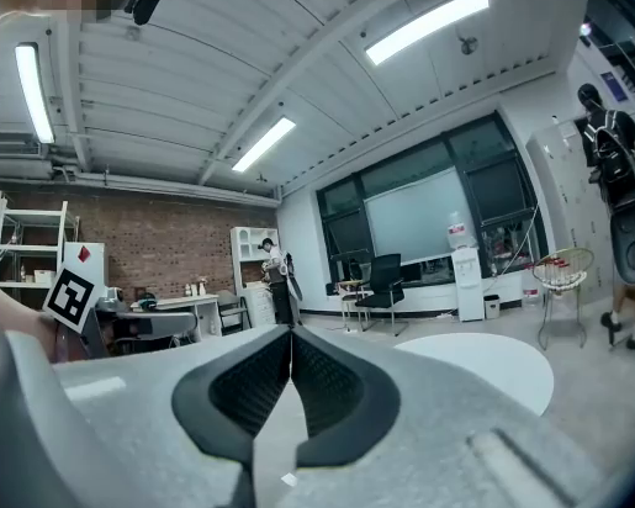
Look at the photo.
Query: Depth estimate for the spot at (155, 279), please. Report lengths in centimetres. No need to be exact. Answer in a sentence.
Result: The depth of the spot at (155, 279) is 227 cm.
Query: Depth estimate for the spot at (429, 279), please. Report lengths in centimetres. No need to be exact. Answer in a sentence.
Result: The depth of the spot at (429, 279) is 275 cm.
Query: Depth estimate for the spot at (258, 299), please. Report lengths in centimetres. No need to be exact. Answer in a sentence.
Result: The depth of the spot at (258, 299) is 298 cm.
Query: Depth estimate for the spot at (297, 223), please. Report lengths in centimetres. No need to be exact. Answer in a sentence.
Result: The depth of the spot at (297, 223) is 390 cm.
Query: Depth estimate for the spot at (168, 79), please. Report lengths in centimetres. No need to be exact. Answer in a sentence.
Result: The depth of the spot at (168, 79) is 98 cm.
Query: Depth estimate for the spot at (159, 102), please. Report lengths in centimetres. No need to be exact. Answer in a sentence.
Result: The depth of the spot at (159, 102) is 118 cm.
